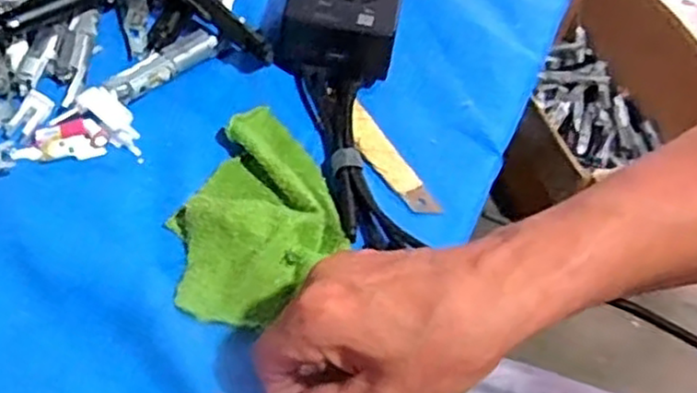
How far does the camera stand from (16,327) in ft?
1.182

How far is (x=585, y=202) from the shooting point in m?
0.322

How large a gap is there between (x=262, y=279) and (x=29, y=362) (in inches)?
5.09

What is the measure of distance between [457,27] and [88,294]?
0.316 meters

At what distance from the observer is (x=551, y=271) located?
30.0 cm

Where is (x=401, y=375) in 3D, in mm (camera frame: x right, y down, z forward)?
(21, 73, 294)

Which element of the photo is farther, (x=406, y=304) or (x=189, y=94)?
(x=189, y=94)

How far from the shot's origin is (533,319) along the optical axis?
29.7 cm

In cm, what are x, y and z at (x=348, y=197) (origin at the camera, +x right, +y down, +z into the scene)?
(-0.1, 0.1, 42.3)

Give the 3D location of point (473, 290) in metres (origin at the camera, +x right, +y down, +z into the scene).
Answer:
(0.050, 0.038, 0.298)

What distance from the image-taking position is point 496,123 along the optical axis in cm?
47.9

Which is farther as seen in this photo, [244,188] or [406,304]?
[244,188]

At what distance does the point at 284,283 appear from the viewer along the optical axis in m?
0.380

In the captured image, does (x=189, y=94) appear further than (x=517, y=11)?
No

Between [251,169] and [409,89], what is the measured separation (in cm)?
12.8

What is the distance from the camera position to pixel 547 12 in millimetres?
542

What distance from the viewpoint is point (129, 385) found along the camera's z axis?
1.145ft

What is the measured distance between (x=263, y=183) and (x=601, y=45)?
1.072m

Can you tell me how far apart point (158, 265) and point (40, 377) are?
0.084m

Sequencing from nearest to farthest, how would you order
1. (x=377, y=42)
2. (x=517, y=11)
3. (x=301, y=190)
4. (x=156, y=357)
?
1. (x=156, y=357)
2. (x=301, y=190)
3. (x=377, y=42)
4. (x=517, y=11)

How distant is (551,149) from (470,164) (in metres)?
0.648

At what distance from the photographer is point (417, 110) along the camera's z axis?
48.3 cm

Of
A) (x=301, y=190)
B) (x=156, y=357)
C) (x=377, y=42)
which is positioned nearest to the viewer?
(x=156, y=357)
